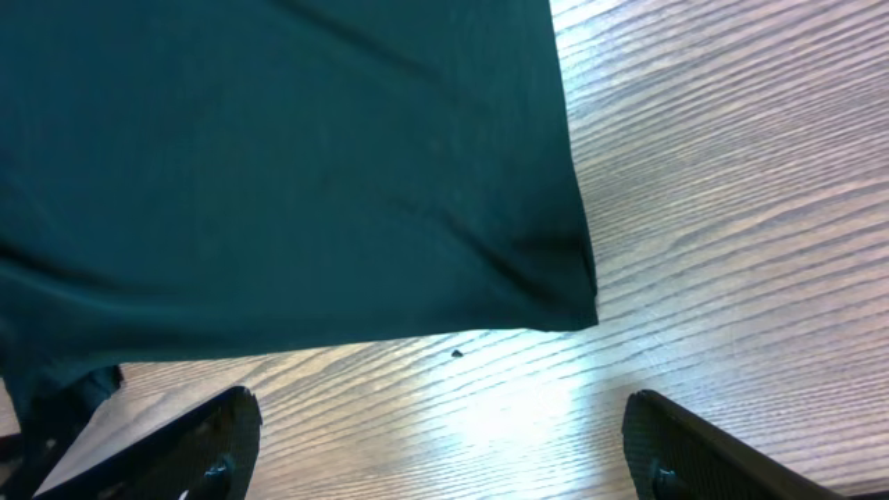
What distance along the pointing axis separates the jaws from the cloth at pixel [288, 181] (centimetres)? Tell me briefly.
Looks like 22.1 centimetres.
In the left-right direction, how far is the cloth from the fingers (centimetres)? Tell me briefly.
Best guess: 10.4 centimetres left.
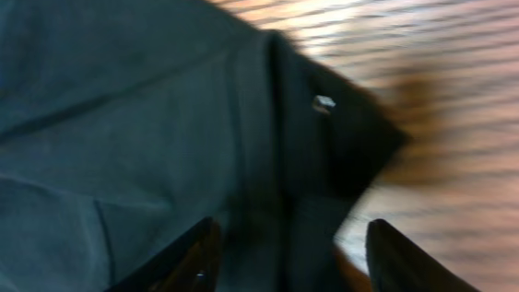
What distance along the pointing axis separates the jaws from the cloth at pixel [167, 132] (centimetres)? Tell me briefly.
Looks like 4.8 centimetres.
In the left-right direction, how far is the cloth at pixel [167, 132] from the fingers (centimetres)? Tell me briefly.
Best guess: 5.6 centimetres left.
